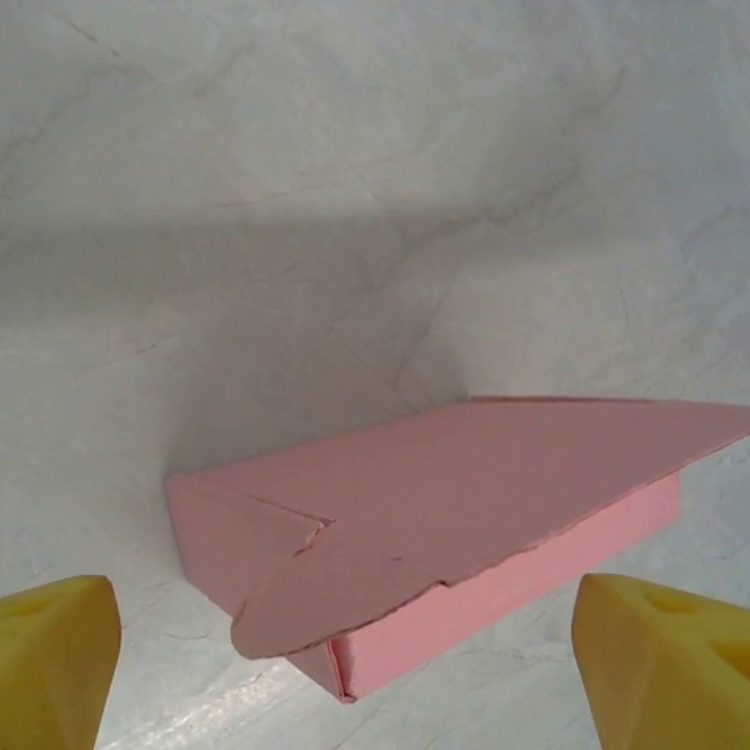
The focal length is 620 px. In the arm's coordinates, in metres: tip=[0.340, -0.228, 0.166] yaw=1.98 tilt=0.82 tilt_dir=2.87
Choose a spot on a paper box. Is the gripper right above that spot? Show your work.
Paper box: at (360, 550)
Spot straight below the gripper: (109, 532)
Gap right in the image ≈ 0.026 m
Gap up in the image ≈ 0.004 m
Image right, in the arm's axes = (cos(yaw), sin(yaw)) = (cos(1.98), sin(1.98)) = (-0.398, 0.917)
Image up, in the arm's axes = (-sin(yaw), cos(yaw)) = (-0.917, -0.398)
Move = gap right × image right + gap up × image up = 0.026 × (-0.398, 0.917) + 0.004 × (-0.917, -0.398) = (-0.014, 0.022) m
Goal = tip + move = (0.340, -0.228) + (-0.014, 0.022) = (0.326, -0.206) m
Distance to move = √((-0.014)² + 0.022²) = 0.026 m
Lined up (within 0.02 m)? 0.026 ≥ 0.02, so no
